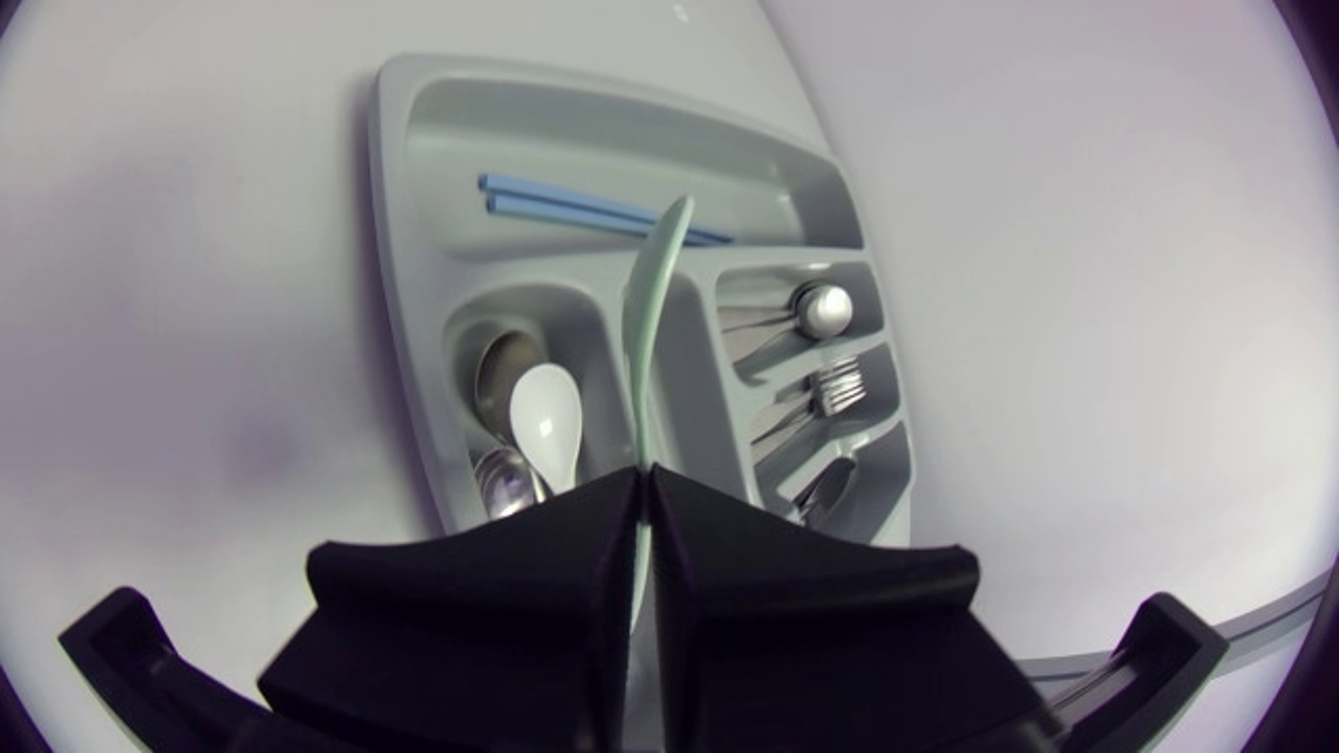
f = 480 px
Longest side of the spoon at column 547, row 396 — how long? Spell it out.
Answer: four centimetres
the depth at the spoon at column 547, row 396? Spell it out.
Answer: sixteen centimetres
